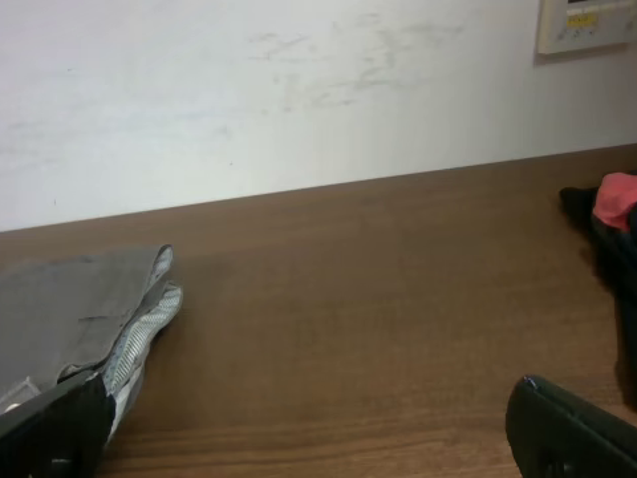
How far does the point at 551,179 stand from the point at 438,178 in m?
0.142

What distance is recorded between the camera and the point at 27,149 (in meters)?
0.571

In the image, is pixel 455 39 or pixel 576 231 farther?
pixel 455 39

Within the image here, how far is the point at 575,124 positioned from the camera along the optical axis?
0.615 meters

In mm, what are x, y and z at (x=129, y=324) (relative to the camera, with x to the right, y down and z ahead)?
(-151, 68, 339)

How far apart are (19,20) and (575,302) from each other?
2.176 ft

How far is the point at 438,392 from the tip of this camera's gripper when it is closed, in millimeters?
231

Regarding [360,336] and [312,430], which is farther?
[360,336]

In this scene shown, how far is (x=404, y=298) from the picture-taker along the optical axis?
1.277ft

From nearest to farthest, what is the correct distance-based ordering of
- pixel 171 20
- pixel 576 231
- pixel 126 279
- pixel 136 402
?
pixel 136 402
pixel 126 279
pixel 576 231
pixel 171 20

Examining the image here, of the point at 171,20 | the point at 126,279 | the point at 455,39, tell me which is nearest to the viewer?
the point at 126,279

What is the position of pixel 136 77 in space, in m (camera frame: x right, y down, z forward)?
(-0.232, -0.205, 0.539)

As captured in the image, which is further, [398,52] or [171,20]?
[398,52]

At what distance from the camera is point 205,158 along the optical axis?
0.596m

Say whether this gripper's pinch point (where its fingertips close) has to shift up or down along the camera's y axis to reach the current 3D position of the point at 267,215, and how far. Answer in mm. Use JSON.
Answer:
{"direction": "up", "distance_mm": 65}

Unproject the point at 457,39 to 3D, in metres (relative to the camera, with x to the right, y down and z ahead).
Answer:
(0.176, -0.254, 0.547)

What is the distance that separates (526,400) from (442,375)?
234 mm

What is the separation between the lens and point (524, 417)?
9.0cm

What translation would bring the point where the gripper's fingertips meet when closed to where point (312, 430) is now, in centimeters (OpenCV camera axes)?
(-0.1, 9.1, 18.8)

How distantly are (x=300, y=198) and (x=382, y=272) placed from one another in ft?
0.708

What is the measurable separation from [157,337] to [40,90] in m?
0.383

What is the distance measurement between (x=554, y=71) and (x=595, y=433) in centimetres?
63.0

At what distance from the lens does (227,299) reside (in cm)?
41.8

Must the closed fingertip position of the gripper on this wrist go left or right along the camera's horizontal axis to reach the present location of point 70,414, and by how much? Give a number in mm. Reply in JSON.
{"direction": "left", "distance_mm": 44}

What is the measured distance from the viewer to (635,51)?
22.62 inches

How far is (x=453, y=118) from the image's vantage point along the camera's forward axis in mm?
597

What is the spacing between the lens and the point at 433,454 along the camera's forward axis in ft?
0.851
